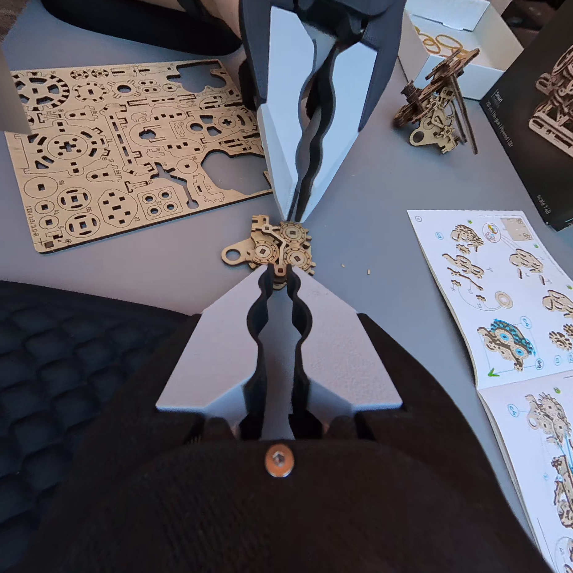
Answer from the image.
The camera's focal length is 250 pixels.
How far back from the lens is point (236, 315), in cm?
~9.5 cm

Which is closer to where the photo was taken from, point (354, 542) or point (369, 80)?
Point (354, 542)

From the camera, how far is point (557, 322), in cm?
~20.5 cm

How far back from the lens is point (332, 350), in cm?
~8.0 cm

Camera distance of point (338, 474), in cm?
~4.8 cm

